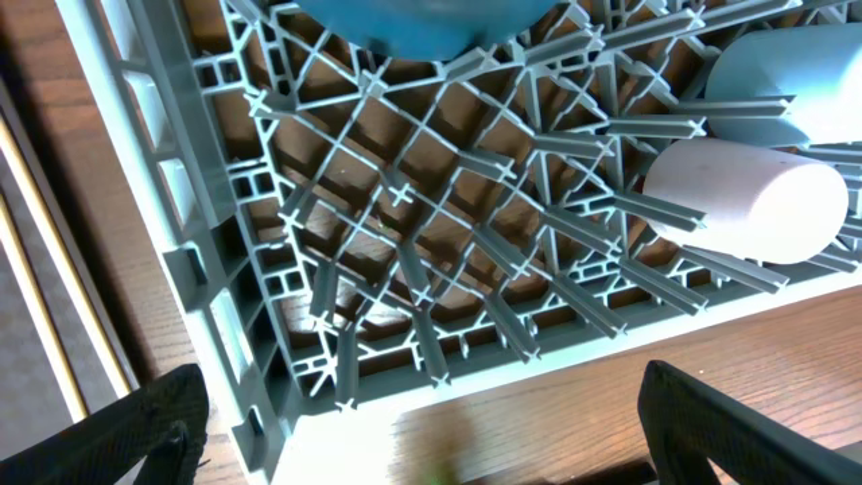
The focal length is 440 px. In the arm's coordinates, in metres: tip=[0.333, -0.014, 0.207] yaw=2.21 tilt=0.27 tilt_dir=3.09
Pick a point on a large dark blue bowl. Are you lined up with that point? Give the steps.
Large dark blue bowl: pixel (408, 28)
Spot straight below the gripper: (375, 226)
Offset right in the image ~ 0.015 m
Offset up in the image ~ 0.107 m
Image right, in the arm's axes = (cos(yaw), sin(yaw)) = (cos(2.21), sin(2.21)) = (-0.597, 0.803)
Image up, in the arm's axes = (-sin(yaw), cos(yaw)) = (-0.803, -0.597)
Move = offset right * image right + offset up * image up = 0.015 * (-0.597, 0.803) + 0.107 * (-0.803, -0.597) = (-0.095, -0.052) m
Target = tip + move = (0.333, -0.014) + (-0.095, -0.052) = (0.238, -0.066) m
Distance to move = sqrt((-0.095)**2 + (-0.052)**2) = 0.108 m
Lined up (within 0.02 m)? 0.108 >= 0.02, so no
